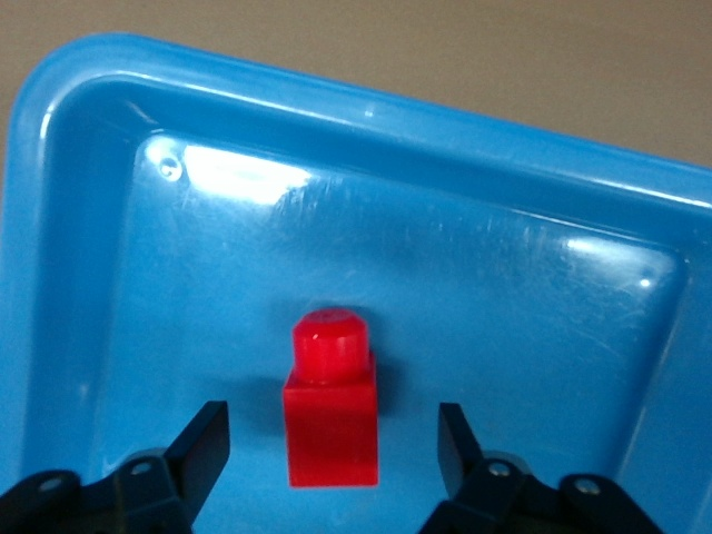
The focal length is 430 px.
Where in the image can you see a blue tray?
522,268
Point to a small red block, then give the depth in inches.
330,389, 5.6 inches
